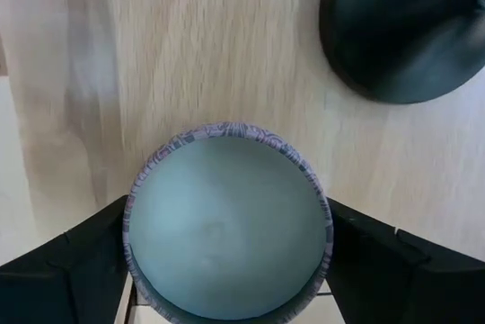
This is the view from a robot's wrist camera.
The camera sees the round candle tin at (227, 220) at a depth of 0.093 m.
Seen from the wrist camera, the round candle tin at (227, 220) is offset from the fingertips by 0.002 m to the left.
